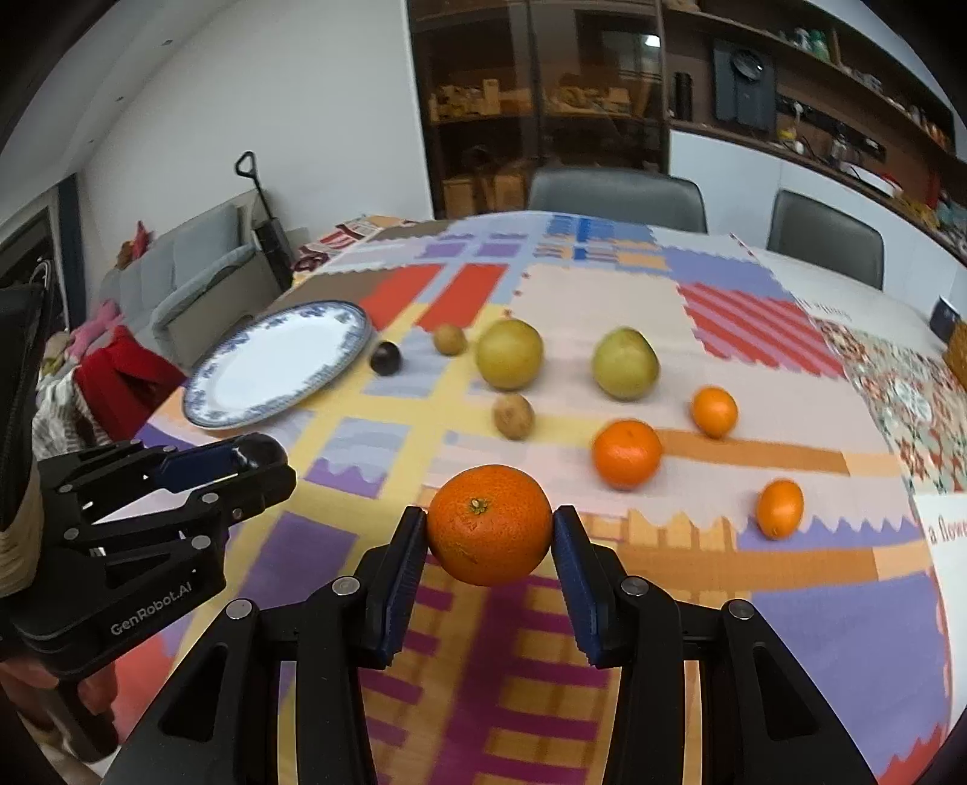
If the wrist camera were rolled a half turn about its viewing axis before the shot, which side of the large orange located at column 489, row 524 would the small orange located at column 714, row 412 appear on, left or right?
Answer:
left
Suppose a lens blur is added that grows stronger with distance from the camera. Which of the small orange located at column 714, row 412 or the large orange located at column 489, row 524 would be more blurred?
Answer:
the small orange
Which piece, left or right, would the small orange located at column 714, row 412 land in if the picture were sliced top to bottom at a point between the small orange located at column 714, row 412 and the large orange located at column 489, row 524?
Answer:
right
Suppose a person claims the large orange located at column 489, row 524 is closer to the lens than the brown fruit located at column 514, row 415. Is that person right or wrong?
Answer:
right
